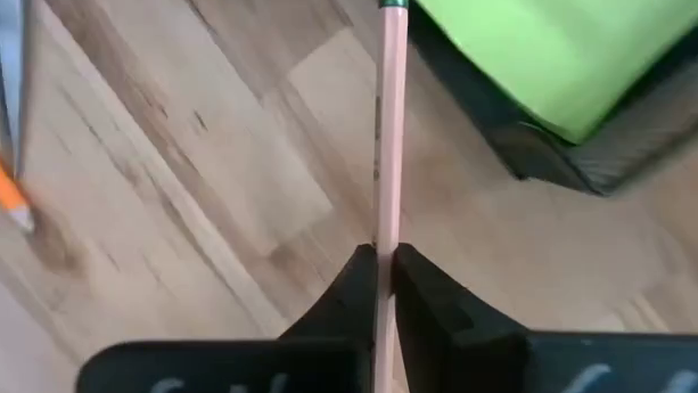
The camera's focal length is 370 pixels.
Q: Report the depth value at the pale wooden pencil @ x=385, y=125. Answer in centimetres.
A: 10 cm
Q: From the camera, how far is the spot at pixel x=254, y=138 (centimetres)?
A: 14 cm
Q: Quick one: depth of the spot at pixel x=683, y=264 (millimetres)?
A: 130 mm
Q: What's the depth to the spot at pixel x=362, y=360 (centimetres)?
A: 4 cm
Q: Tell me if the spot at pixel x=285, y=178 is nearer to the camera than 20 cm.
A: Yep
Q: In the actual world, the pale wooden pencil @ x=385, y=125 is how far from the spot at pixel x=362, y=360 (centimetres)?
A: 7 cm
